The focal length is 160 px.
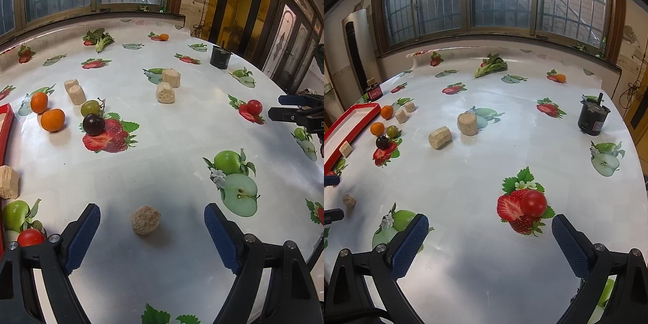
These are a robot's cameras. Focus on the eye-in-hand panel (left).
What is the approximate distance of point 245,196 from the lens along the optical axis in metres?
0.173

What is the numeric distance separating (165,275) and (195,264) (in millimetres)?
30

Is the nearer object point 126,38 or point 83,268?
point 83,268

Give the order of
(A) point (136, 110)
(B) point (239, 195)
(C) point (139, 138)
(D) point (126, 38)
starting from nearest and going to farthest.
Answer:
(B) point (239, 195) → (C) point (139, 138) → (A) point (136, 110) → (D) point (126, 38)

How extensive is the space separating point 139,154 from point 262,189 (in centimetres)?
16.7

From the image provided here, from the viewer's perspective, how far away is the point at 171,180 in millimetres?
171

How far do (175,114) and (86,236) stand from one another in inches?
8.02

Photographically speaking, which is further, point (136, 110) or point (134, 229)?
point (136, 110)

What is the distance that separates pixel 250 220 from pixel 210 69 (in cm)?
41.0

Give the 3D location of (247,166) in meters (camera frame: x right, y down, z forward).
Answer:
(0.118, 0.006, 0.200)

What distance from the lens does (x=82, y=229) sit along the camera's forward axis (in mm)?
79

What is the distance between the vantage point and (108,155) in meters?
0.177

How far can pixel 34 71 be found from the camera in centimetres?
29.8

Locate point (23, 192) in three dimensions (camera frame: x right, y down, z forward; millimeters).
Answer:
(-157, 35, 130)

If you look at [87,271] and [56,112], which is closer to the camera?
[87,271]

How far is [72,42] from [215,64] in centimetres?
52.0

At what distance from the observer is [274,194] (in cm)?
18.1

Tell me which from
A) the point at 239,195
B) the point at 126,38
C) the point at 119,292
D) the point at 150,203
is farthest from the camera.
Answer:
the point at 126,38

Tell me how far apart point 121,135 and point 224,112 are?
0.615ft

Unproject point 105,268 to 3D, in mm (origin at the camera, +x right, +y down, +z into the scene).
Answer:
(-47, 92, 110)

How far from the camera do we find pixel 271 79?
7.039 ft

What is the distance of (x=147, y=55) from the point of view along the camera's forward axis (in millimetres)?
386

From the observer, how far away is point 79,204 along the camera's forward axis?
139mm
